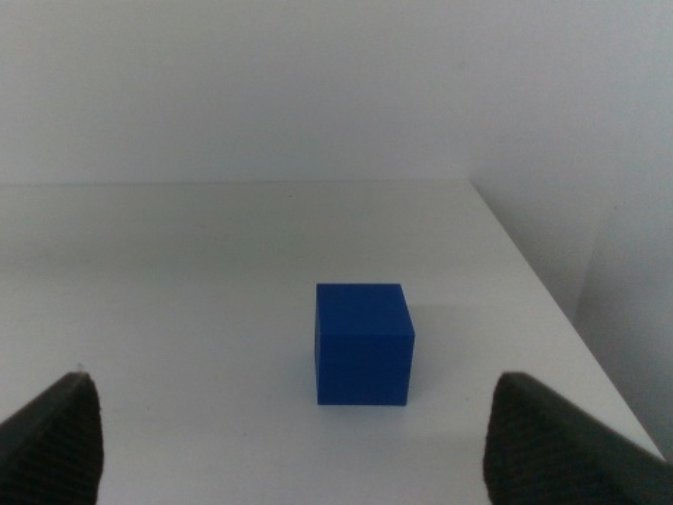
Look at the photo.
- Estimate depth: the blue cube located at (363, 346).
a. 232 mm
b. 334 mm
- b.
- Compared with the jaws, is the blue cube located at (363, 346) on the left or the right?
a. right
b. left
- a.
